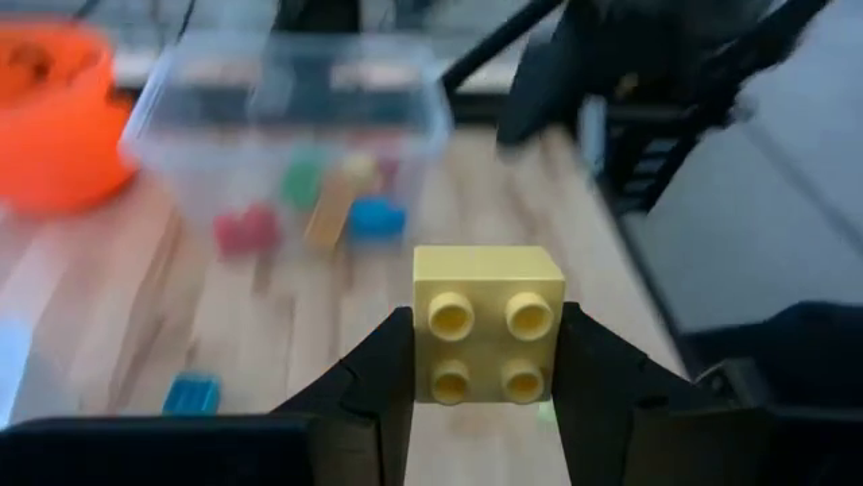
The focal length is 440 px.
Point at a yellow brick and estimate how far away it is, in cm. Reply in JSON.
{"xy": [487, 288], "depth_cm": 9.2}
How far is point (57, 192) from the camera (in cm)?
43.5
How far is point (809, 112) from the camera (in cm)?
259.4
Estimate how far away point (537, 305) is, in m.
0.09
